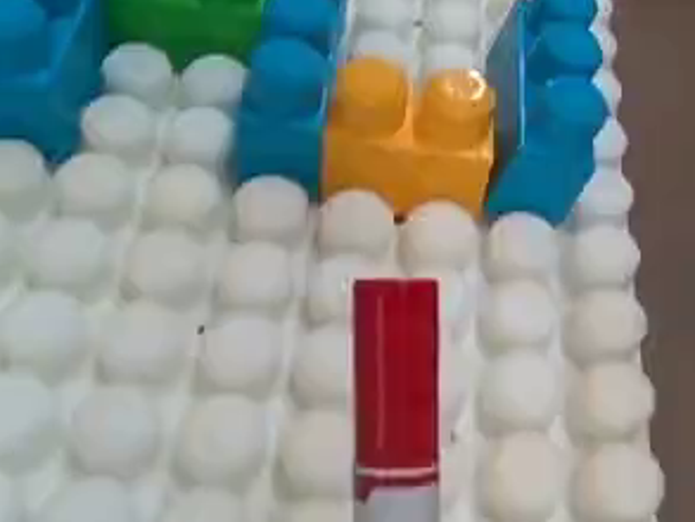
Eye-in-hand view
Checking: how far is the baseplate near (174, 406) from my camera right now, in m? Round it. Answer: 0.29 m
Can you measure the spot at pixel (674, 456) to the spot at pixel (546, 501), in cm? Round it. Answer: 8 cm
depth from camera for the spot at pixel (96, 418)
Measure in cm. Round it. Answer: 28 cm
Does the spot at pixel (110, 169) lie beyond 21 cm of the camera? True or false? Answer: true
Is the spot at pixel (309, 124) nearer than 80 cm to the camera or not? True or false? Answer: true
